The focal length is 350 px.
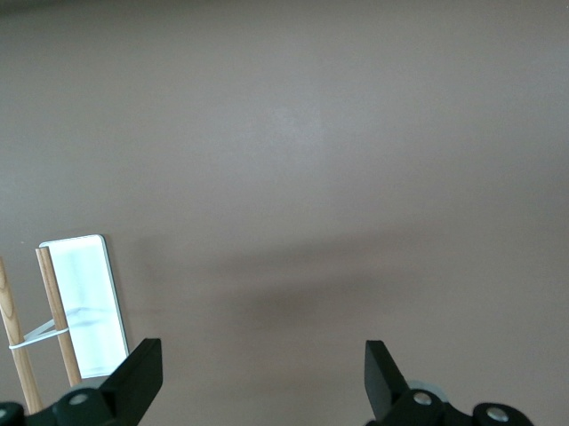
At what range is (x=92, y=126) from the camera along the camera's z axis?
1.754 feet

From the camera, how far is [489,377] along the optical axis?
567mm

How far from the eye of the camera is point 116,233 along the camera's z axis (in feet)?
1.823

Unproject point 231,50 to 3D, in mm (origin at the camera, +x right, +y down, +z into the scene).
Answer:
(-83, -250, 513)

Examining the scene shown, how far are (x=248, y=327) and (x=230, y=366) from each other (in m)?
0.076

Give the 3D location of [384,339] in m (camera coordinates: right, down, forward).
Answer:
(0.160, 0.202, 0.565)

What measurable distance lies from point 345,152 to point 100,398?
0.474 meters

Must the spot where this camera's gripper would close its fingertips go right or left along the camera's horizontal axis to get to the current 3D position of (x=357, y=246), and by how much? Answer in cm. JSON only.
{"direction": "right", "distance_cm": 12.2}

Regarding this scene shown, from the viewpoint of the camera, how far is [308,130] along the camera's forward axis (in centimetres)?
52.5

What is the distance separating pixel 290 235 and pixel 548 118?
16.86 inches

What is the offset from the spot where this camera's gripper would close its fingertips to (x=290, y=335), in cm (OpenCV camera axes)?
(1.5, 13.5, 40.4)

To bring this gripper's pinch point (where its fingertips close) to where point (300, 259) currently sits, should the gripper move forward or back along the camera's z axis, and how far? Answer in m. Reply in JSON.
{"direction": "forward", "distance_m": 0.388}

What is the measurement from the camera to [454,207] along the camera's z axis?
0.534 m

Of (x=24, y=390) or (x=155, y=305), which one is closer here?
(x=24, y=390)

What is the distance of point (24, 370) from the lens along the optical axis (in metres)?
0.451

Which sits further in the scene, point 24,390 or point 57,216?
point 57,216

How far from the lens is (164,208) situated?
1.797 feet

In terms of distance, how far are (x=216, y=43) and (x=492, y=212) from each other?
0.495 metres

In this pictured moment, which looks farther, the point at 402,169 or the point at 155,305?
the point at 155,305

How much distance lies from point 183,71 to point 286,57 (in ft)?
0.517

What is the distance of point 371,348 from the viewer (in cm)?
14.2

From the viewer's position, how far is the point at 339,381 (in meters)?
0.576

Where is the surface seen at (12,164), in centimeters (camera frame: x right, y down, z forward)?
(-44.0, -8.4, 54.6)

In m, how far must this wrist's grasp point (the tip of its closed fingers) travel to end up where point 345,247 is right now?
0.397

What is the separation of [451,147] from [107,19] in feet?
1.819
